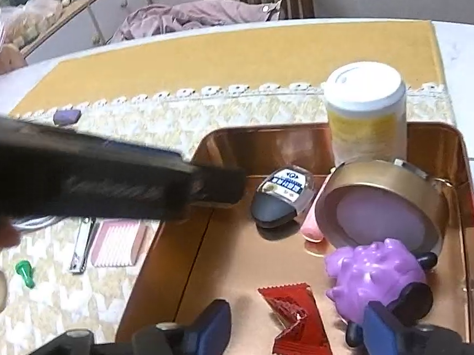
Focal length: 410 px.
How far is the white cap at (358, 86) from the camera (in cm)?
22.3
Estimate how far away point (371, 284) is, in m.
0.205
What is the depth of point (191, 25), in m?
1.046
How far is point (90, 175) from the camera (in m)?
0.106
